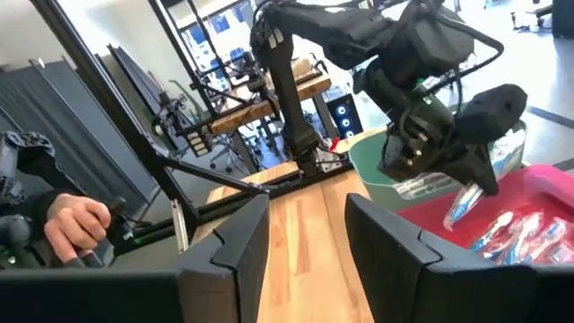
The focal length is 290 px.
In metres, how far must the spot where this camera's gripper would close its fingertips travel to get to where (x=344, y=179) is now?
0.65

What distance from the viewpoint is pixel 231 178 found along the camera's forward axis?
0.78 meters

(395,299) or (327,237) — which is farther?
(327,237)

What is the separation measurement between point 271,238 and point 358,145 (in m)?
0.28

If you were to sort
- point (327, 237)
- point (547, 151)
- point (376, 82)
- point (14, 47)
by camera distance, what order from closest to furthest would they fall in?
point (376, 82) < point (327, 237) < point (547, 151) < point (14, 47)

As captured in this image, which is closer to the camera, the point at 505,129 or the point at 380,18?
the point at 505,129

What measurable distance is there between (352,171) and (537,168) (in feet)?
1.25

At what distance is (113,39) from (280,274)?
3.71 meters

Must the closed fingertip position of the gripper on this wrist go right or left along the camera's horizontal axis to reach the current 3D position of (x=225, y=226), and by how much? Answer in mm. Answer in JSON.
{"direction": "left", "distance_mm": 26}

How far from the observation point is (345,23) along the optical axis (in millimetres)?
352

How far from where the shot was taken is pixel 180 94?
2124 mm

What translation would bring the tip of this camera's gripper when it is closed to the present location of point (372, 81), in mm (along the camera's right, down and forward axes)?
(92, -111, 237)

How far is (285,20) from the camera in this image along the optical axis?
46.8 cm

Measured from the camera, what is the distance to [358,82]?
377mm

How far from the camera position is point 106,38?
10.762 feet

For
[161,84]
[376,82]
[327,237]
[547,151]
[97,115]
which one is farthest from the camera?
[161,84]

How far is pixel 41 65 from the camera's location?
245.7 centimetres

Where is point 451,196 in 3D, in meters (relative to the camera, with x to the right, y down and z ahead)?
(0.266, 0.061, 0.467)

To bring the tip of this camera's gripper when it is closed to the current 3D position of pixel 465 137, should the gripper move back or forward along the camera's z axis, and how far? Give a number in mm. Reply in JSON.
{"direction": "forward", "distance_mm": 195}

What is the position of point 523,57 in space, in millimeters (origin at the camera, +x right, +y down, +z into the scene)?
(2336, -994, 2847)

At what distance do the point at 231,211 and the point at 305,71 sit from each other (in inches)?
49.69

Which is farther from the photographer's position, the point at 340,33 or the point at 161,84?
the point at 161,84

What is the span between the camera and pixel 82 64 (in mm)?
631

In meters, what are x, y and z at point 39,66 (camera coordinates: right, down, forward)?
(-2.111, -0.791, 2.487)

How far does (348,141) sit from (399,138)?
563 millimetres

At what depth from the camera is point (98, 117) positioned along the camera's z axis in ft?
9.76

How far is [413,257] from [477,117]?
0.28 metres
